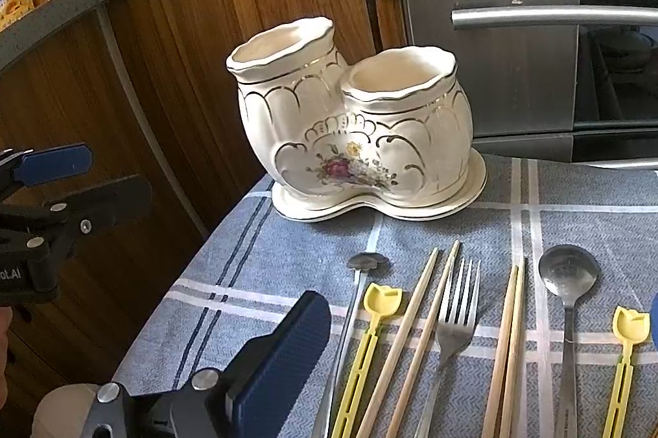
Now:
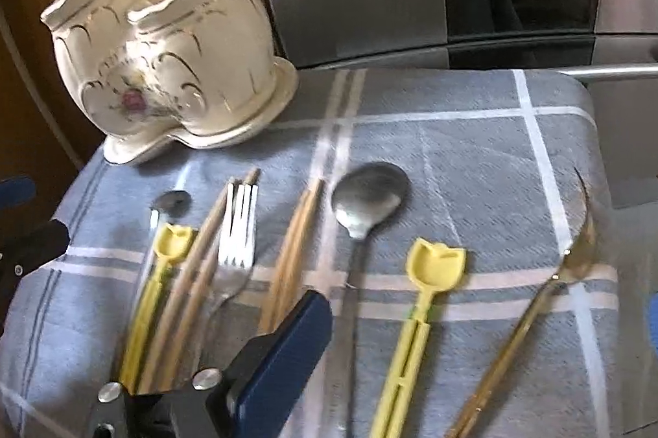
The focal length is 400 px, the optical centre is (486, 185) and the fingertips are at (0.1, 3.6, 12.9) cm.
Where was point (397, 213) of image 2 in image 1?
[594, 287]
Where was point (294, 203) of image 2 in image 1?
[504, 275]
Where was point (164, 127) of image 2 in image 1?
[355, 193]
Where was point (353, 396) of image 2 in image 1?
[579, 421]
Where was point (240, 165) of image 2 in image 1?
[438, 237]
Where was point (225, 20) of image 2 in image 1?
[451, 115]
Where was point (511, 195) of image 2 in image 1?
out of view
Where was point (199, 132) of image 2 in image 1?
[401, 204]
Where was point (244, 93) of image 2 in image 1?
[452, 177]
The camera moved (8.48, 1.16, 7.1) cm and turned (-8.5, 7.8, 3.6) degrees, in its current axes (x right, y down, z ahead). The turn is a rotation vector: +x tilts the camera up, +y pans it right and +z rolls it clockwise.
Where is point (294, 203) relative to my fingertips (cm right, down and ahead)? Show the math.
Match in image 1: (504, 275)
Lens distortion: too large to triangulate
Estimated depth ≈ 20.5 cm
Right of the camera ≈ -10.7 cm
Down from the camera ≈ 1.0 cm
From the fingertips = (right, down, depth) - fingertips = (-10.7, 1.0, 20.5) - (0.1, 3.6, 12.9) = (-10.8, -2.6, 7.6) cm
Between the fingers? no
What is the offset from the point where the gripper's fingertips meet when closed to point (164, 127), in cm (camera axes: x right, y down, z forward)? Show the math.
Match in image 1: (355, 193)
Lens distortion: too large to triangulate
Estimated depth ≈ 21.3 cm
Right of the camera ≈ -22.9 cm
Down from the camera ≈ -4.1 cm
From the fingertips = (right, down, depth) - fingertips = (-22.9, -4.1, 21.3) - (0.1, 3.6, 12.9) = (-23.0, -7.7, 8.4) cm
Between the fingers? no
